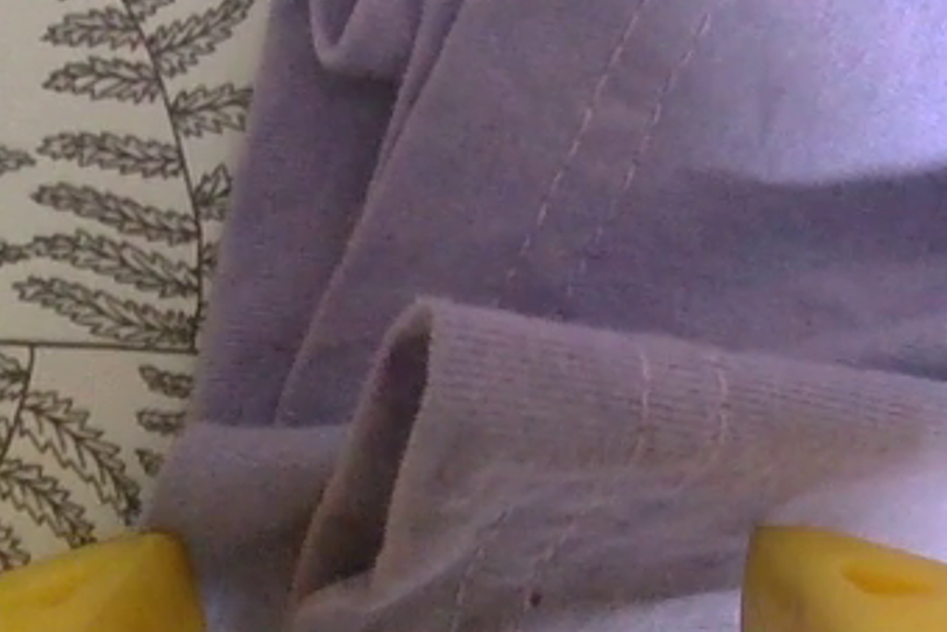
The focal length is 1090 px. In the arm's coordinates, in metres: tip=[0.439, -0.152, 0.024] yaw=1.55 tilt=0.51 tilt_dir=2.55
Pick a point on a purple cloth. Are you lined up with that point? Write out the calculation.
Purple cloth: at (786, 112)
Where the gripper would land: (462, 579)
Error right in the picture ~ 0.029 m
Error up in the picture ~ 0.040 m
Picture right, in the arm's axes = (cos(yaw), sin(yaw)) = (cos(1.55), sin(1.55)) = (0.021, 1.000)
Picture up, in the arm's axes = (-sin(yaw), cos(yaw)) = (-1.000, 0.021)
Move = error right * picture right + error up * picture up = 0.029 * (0.021, 1.000) + 0.040 * (-1.000, 0.021) = (-0.039, 0.030) m
Target = tip + move = (0.439, -0.152) + (-0.039, 0.030) = (0.400, -0.122) m
Distance to move = sqrt((-0.039)**2 + 0.030**2) = 0.049 m
Lined up (within 0.02 m)? 0.049 >= 0.02, so no
